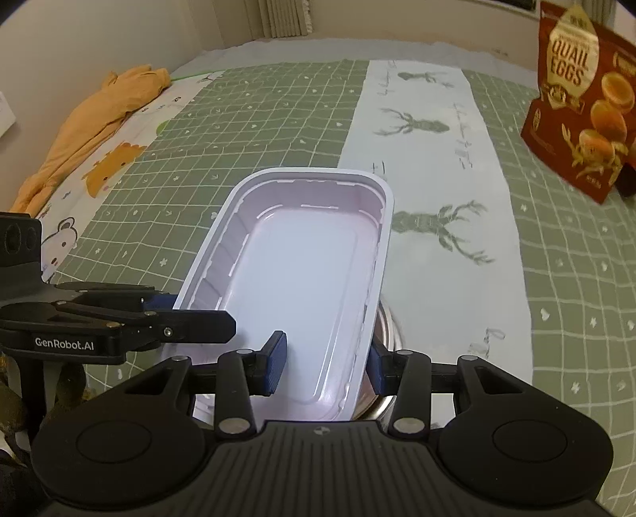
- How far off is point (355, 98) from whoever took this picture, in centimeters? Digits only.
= 60.8
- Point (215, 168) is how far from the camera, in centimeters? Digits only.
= 51.0
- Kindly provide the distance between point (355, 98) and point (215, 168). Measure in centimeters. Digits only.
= 36.3
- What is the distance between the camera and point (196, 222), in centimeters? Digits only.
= 43.5
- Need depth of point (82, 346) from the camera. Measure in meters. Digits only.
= 0.101
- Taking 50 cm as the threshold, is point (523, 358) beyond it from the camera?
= no
